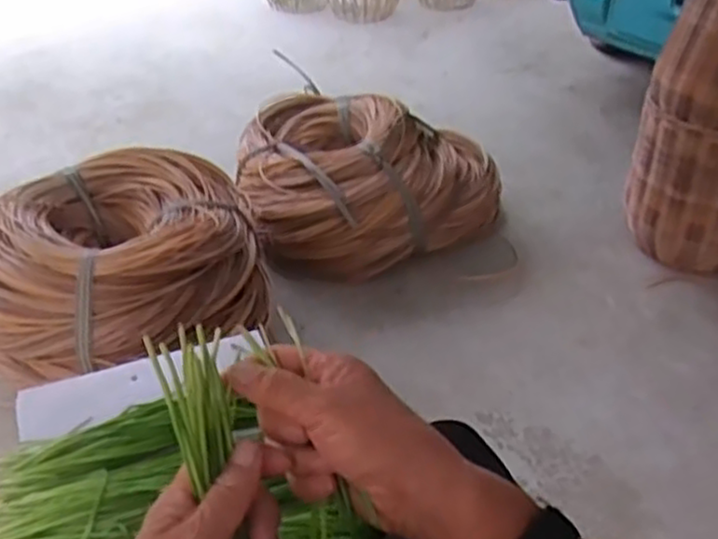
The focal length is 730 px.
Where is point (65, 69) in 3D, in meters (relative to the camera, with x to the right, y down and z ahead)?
(-0.989, -0.675, 2.478)

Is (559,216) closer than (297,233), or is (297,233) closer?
(297,233)

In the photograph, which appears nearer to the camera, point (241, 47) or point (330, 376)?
point (330, 376)

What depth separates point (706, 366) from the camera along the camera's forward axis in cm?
143.8

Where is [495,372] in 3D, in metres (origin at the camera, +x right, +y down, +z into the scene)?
(0.258, 0.195, 1.388)

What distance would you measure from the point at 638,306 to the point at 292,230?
789mm

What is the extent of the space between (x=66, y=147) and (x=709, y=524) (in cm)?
186.8

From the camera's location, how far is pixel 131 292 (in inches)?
46.99

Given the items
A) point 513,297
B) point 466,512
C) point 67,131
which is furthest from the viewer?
point 67,131

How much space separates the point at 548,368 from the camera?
1.393 metres

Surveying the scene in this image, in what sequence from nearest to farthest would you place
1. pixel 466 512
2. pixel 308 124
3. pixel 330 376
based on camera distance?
1. pixel 466 512
2. pixel 330 376
3. pixel 308 124

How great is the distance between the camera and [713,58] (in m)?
1.385

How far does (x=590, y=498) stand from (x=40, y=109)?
1.942 m

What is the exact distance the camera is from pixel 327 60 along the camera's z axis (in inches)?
104.69

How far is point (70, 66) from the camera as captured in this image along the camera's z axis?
250.5 cm

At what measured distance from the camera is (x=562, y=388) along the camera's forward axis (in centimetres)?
135.6

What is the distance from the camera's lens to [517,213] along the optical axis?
1847mm

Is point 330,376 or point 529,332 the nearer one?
point 330,376

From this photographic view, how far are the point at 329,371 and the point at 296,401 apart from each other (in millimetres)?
30

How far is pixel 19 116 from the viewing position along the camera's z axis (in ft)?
7.391

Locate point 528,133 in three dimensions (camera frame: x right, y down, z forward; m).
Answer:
(0.492, -0.395, 2.137)

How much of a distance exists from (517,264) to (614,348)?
0.290 m

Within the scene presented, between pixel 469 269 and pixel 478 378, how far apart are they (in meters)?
0.314
